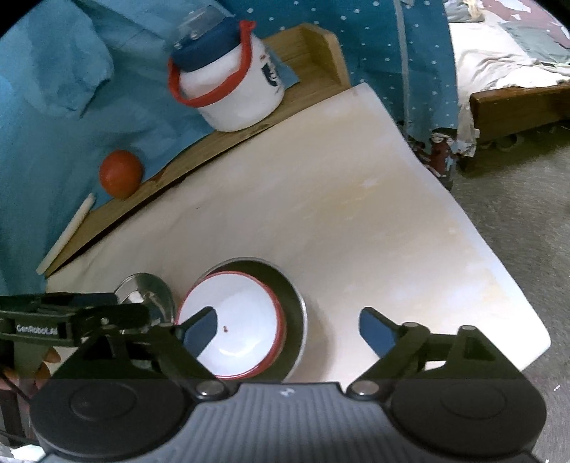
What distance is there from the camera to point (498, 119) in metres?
0.78

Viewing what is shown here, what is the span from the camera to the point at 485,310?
0.528 ft

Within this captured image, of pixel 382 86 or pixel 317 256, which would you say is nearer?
pixel 317 256

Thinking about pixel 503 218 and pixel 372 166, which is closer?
pixel 372 166

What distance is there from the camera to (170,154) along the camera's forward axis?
12.90 inches

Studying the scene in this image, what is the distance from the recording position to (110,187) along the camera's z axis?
305 millimetres

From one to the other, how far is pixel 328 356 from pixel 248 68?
27.3cm

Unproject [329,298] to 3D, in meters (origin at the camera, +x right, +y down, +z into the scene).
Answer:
(0.034, 0.044, 0.221)

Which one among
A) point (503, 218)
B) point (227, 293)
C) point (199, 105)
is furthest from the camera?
point (503, 218)

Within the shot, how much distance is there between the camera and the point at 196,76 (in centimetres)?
22.8

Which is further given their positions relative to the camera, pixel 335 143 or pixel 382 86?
pixel 382 86

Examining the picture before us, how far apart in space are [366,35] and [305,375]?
0.43m

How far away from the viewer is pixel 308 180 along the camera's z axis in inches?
11.77

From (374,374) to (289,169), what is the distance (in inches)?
11.15

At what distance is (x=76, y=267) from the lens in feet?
1.32

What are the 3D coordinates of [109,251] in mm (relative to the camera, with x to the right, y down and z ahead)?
(-313, 9, 386)

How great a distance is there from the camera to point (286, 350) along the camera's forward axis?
0.17m

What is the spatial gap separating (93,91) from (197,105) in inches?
4.82

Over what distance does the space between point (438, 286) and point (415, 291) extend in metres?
0.02

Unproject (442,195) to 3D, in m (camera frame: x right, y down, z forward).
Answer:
(0.145, -0.048, 0.220)

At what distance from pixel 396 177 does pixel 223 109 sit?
20.1cm

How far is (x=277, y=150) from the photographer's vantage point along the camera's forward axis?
310 millimetres

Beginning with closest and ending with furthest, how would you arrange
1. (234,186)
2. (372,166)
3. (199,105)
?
(199,105)
(372,166)
(234,186)
